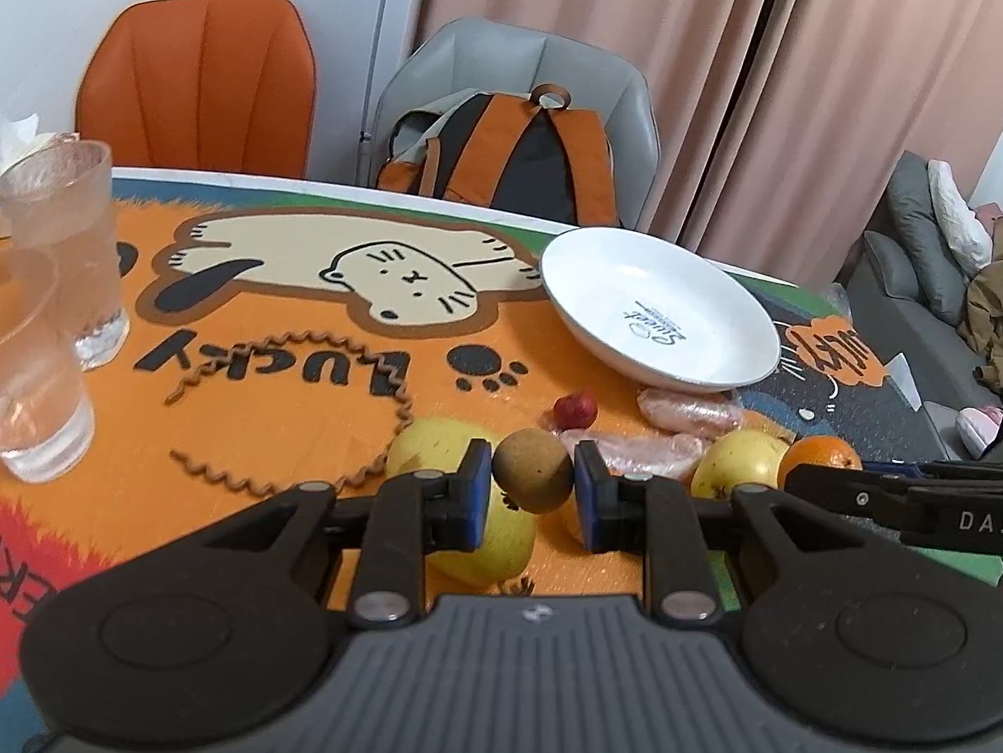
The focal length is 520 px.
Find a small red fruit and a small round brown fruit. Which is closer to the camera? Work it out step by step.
Small red fruit: pixel (576, 410), depth ≈ 30.9 cm
Small round brown fruit: pixel (532, 470), depth ≈ 12.9 cm
Depths: 12.9 < 30.9
Closer: small round brown fruit
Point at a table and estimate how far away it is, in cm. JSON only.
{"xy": [274, 394], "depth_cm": 27.9}
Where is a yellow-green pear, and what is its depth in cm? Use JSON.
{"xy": [502, 545], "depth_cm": 20.2}
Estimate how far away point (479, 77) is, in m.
0.82
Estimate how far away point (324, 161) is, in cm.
102.8
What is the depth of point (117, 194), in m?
0.39
